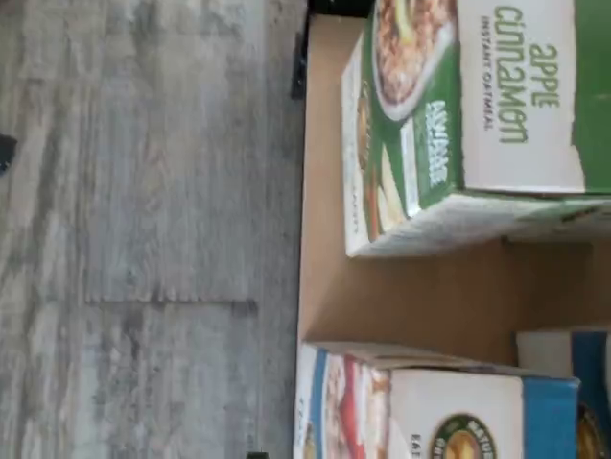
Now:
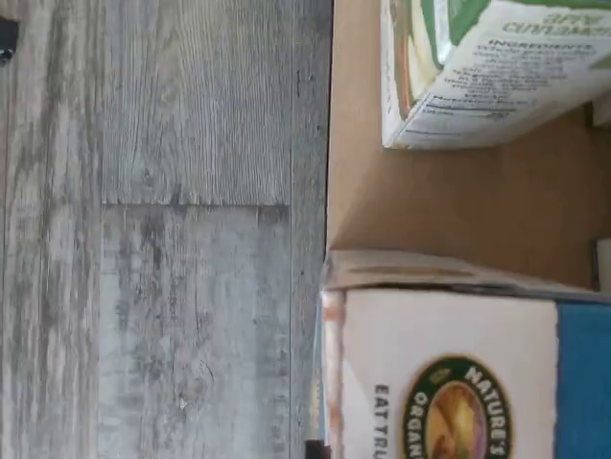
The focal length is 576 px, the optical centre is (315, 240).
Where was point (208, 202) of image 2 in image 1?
[185, 298]
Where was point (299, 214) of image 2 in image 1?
[267, 310]
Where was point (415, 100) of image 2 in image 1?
[384, 231]
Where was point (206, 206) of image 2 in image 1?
[183, 303]
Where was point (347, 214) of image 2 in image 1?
[317, 312]
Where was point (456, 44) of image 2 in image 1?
[423, 209]
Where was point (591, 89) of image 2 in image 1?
[508, 231]
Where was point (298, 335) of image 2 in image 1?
[265, 420]
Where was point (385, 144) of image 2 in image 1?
[348, 254]
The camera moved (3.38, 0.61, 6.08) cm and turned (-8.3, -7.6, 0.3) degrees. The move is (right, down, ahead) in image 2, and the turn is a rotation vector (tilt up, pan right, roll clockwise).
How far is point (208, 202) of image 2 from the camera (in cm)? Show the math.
Match in image 1: (185, 298)
Lens distortion: small
Corrected for the turn = (185, 298) rotated by (8.3, 7.6, -0.3) degrees = (264, 214)
Parallax in x = 264 - 208 = 56 px
Pixels from centre = 264 - 315 = -51 px
Depth = (focal length × move right - pixels from centre × move ahead) / parallax = (576 × 3.38 - (-51) × 6.08) / 56 = (1946.88 - (-310.08)) / 56 = 2256.96 / 56 = 40.3 cm
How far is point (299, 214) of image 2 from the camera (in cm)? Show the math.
Match in image 1: (267, 310)
Lens distortion: small
Corrected for the turn = (267, 310) rotated by (8.3, 7.6, -0.3) degrees = (344, 226)
Parallax in x = 344 - 299 = 45 px
Pixels from centre = 344 - 315 = 29 px
Depth = (focal length × move right - pixels from centre × move ahead) / parallax = (576 × 3.38 - 29 × 6.08) / 45 = (1946.88 - 176.32) / 45 = 1770.56 / 45 = 39.3 cm
